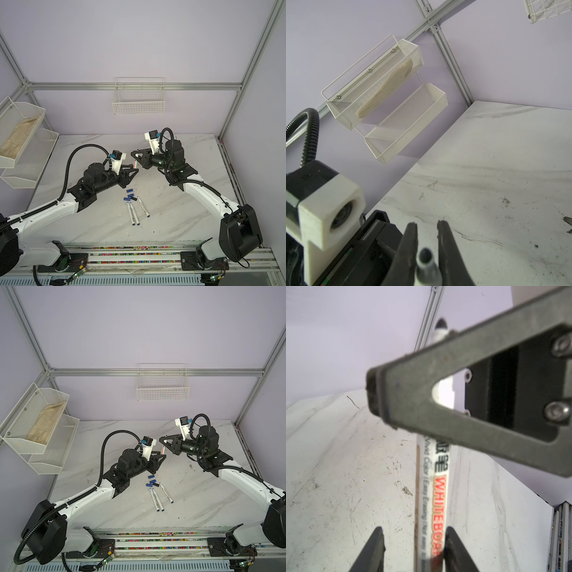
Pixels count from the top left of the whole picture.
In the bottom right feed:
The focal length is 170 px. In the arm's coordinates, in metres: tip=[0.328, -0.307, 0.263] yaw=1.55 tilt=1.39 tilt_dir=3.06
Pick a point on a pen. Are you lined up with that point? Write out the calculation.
Pen: at (436, 500)
Spot straight below the gripper: (414, 538)
Offset right in the picture ≈ -0.003 m
Offset up in the picture ≈ -0.003 m
Picture right, in the arm's axes = (cos(yaw), sin(yaw)) = (cos(1.55), sin(1.55)) = (0.021, 1.000)
Picture up, in the arm's axes = (-sin(yaw), cos(yaw)) = (-1.000, 0.021)
Move = offset right · picture right + offset up · picture up = -0.003 · (0.021, 1.000) + (-0.003) · (-1.000, 0.021) = (0.003, -0.003) m
Goal = tip + move = (0.328, -0.307) + (0.003, -0.003) = (0.331, -0.310) m
Distance to move = √(0.003² + (-0.003)²) = 0.004 m
Lined up (within 0.02 m)? 0.004 < 0.02, so yes
